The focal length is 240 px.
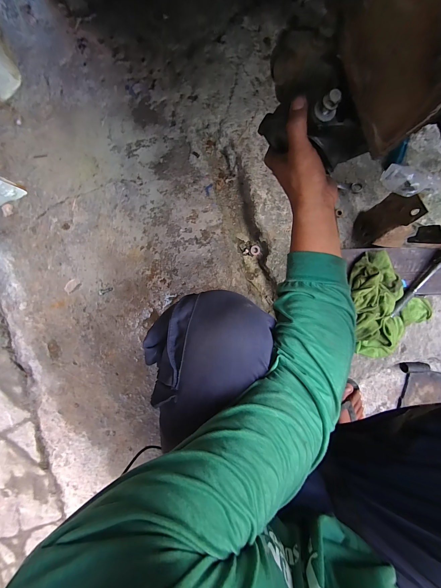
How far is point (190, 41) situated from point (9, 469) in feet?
3.97

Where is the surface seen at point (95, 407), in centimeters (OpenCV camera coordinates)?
(-32.1, 28.9, 60.2)

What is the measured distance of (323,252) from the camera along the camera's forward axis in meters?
0.29

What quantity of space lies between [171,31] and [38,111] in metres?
0.41

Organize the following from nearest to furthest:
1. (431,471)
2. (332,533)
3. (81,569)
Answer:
1. (81,569)
2. (332,533)
3. (431,471)

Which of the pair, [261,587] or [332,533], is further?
[332,533]

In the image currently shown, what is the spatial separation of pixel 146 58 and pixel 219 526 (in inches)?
36.99

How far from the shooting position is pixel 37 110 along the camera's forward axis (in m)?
0.62

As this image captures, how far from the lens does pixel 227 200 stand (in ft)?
2.04

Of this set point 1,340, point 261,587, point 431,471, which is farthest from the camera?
point 1,340

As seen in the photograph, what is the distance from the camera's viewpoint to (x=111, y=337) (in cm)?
60.5

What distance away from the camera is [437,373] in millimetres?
623

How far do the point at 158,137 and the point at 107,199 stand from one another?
211 millimetres

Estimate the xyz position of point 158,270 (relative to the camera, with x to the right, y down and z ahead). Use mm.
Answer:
(-161, -60, 608)

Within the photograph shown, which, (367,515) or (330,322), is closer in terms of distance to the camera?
(330,322)

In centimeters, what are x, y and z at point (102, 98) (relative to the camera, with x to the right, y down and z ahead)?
(-31.4, -51.9, 62.4)

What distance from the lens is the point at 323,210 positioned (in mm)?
295

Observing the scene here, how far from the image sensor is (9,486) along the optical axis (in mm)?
598

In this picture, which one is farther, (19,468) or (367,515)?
(19,468)

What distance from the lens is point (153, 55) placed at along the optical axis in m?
0.63

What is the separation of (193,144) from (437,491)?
30.86 inches

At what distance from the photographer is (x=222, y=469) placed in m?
0.18

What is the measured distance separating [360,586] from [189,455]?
0.658 feet
